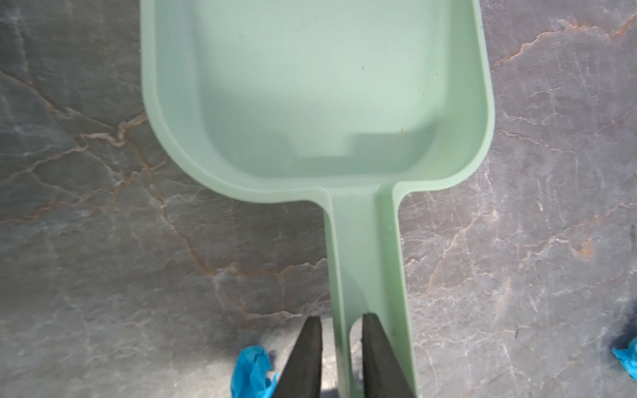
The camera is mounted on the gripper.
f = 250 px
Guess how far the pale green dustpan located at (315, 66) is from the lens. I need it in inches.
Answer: 4.9 inches
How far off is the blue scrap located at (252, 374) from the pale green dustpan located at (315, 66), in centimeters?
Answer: 13.2 centimeters
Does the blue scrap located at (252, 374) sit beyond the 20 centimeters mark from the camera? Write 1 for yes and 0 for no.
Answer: 0
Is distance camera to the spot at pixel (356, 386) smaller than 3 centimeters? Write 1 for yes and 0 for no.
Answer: 0
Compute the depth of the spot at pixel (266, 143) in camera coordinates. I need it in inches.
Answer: 4.7 inches
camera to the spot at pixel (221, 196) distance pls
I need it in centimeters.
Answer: 11.4 centimeters
